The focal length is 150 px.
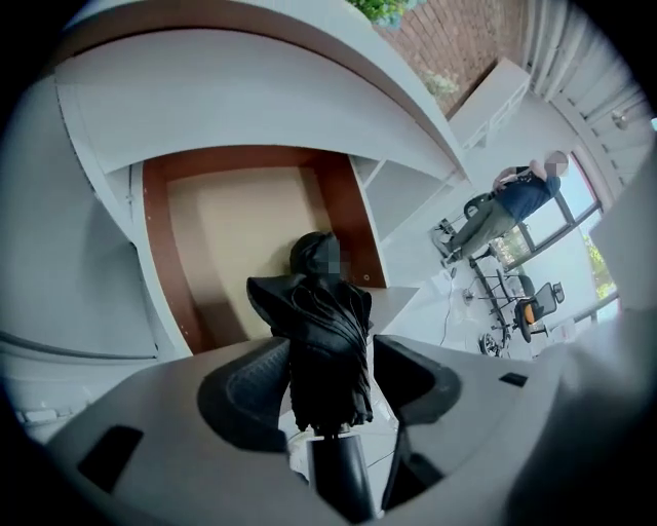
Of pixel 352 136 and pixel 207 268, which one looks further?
pixel 207 268

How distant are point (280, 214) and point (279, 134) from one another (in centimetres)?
16.7

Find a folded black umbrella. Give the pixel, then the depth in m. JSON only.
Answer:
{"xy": [322, 308], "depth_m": 0.099}

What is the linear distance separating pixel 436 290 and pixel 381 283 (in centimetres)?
136.2

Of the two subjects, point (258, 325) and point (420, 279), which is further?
point (420, 279)

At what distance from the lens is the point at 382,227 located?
0.809m

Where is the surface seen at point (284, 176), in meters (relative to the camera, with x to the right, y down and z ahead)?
(-0.086, -0.163, 0.270)

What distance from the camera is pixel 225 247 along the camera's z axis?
0.204 m

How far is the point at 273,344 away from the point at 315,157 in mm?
318

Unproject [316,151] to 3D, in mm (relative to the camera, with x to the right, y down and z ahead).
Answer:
(-25, -206, 255)

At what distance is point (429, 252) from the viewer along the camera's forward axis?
1.499m

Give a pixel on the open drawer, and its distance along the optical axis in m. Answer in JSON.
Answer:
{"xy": [230, 230], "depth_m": 0.210}

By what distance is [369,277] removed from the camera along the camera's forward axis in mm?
290

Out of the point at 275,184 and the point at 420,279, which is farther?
the point at 420,279

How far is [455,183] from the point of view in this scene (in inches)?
21.72

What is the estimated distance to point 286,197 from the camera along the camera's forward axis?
0.270m

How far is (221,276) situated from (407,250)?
1393 millimetres

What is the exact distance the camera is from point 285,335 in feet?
0.299

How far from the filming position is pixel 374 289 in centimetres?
28.0
